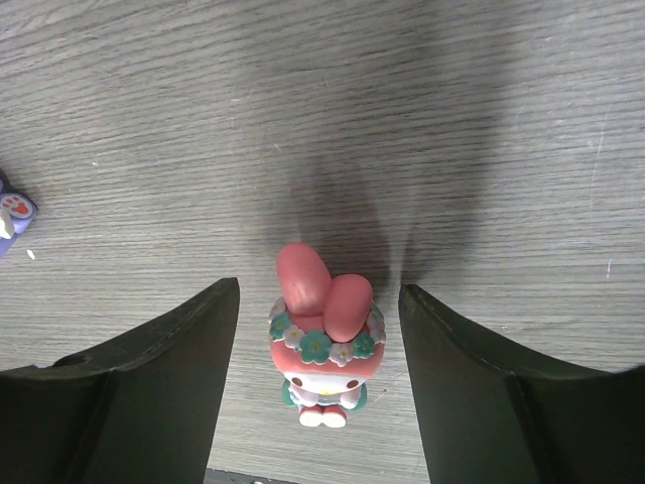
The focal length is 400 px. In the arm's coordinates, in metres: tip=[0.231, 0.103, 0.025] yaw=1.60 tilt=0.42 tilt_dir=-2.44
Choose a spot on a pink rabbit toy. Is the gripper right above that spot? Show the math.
Pink rabbit toy: pixel (325, 348)
Going straight down, the gripper lands at: (316, 289)
Gap right in the image ~ 0.011 m
Gap up in the image ~ -0.003 m
Image right, in the arm's axes = (cos(yaw), sin(yaw)) = (cos(1.60), sin(1.60)) = (-0.029, 1.000)
Image up, in the arm's axes = (-sin(yaw), cos(yaw)) = (-1.000, -0.029)
Move = gap right * image right + gap up * image up = 0.011 * (-0.029, 1.000) + (-0.003) * (-1.000, -0.029) = (0.003, 0.011) m
New position = tip + move = (0.231, 0.103) + (0.003, 0.011) = (0.234, 0.114) m
Distance to move = sqrt(0.003**2 + 0.011**2) = 0.011 m
Lined up (within 0.02 m)? 0.011 < 0.02, so yes
